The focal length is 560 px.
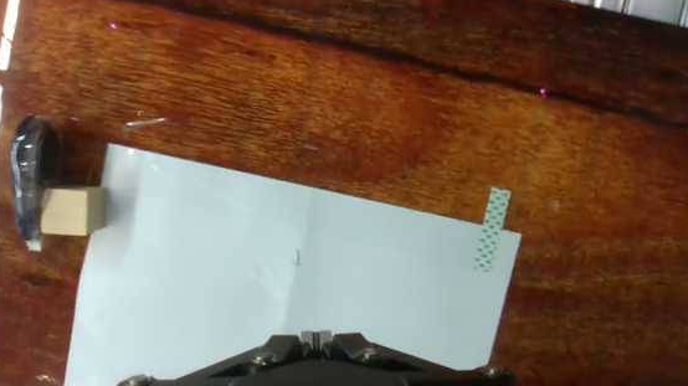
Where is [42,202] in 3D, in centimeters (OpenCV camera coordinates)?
(-19.8, 0.7, 36.5)

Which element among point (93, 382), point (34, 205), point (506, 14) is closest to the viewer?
point (34, 205)

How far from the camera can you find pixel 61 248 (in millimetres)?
400

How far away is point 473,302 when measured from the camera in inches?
15.89

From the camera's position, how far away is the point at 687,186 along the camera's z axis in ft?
1.30

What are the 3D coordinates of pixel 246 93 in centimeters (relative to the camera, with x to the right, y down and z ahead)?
(-6.8, -7.0, 39.0)

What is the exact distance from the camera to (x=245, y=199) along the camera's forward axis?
39.6 cm

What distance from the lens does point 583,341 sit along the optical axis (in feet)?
1.33

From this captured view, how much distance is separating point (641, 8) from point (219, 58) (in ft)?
0.95

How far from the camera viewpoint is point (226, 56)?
388mm

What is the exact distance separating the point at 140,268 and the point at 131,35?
6.49 inches

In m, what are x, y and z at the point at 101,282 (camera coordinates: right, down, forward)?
(-0.175, 0.065, 0.402)

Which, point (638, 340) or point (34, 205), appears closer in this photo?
point (34, 205)

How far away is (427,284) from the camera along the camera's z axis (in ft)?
1.32

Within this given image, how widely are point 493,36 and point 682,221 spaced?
0.601 ft

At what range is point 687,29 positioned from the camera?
15.23 inches

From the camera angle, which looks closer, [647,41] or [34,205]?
[34,205]

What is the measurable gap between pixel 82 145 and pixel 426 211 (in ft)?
0.81

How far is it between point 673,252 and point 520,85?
159mm

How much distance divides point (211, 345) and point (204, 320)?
0.02 metres

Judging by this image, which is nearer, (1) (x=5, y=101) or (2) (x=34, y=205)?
(2) (x=34, y=205)

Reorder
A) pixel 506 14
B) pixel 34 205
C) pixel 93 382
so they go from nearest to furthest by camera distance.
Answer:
1. pixel 34 205
2. pixel 506 14
3. pixel 93 382

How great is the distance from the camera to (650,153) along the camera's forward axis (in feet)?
1.29
